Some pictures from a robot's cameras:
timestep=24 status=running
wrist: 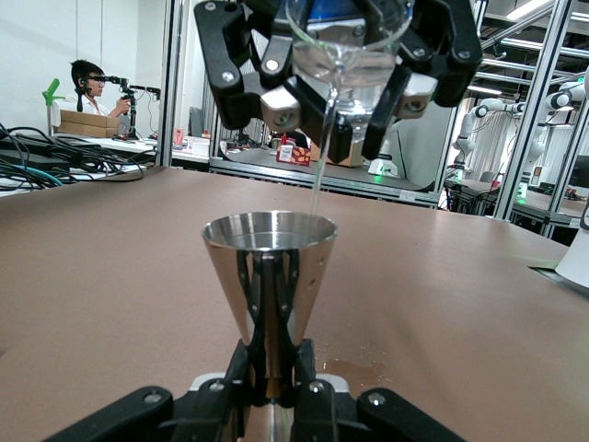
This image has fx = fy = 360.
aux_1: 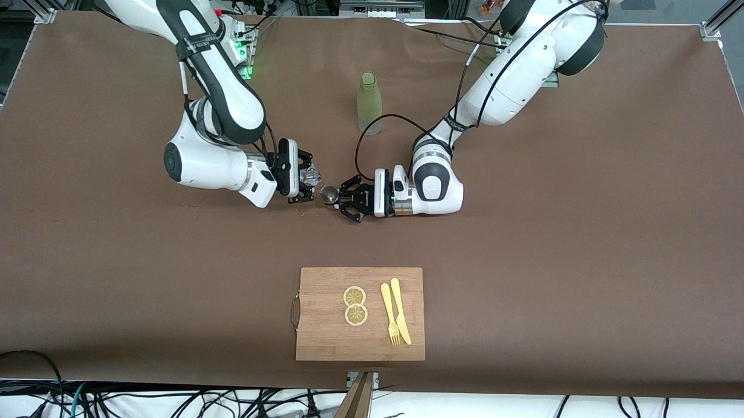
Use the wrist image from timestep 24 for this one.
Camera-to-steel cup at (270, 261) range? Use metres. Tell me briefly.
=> 0.102 m from the camera.
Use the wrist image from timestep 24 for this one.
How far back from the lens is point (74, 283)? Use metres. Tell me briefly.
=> Estimated at 0.340 m.
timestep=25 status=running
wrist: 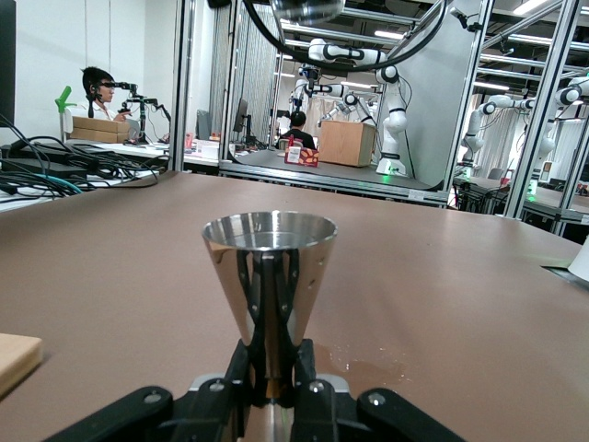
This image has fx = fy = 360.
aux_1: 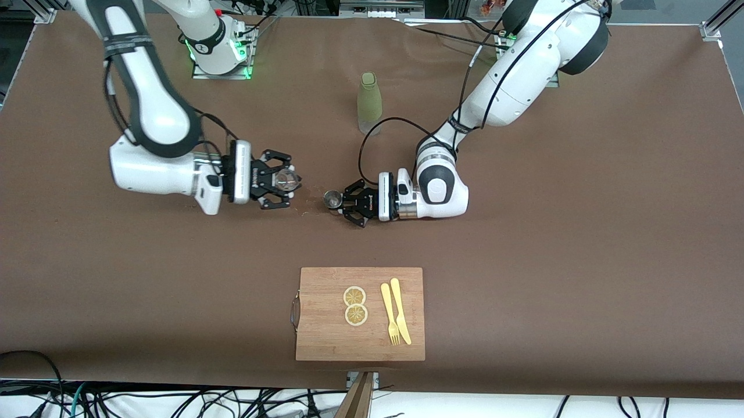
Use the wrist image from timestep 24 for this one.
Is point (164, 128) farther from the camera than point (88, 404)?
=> Yes
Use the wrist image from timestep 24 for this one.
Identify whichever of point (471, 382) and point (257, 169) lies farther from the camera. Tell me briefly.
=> Point (257, 169) is deeper.
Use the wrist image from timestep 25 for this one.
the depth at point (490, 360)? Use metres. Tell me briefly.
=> 0.324 m or so.
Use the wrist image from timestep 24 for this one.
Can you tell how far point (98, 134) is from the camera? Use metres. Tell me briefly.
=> It's about 2.264 m away.
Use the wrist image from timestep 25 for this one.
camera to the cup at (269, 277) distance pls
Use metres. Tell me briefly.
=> Estimated at 0.102 m.
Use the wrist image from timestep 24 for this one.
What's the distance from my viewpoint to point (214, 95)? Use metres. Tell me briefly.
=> The depth is 0.195 m.
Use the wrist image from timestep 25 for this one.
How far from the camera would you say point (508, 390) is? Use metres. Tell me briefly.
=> Roughly 0.283 m from the viewpoint.
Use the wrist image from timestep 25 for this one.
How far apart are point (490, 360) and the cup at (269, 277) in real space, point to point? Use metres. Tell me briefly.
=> That's roughly 0.309 m.
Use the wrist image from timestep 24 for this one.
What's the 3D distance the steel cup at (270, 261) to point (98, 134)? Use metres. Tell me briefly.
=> My estimate is 2.575 m.
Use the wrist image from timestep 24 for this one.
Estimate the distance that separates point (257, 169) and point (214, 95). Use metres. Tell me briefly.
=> Close to 1.597 m.
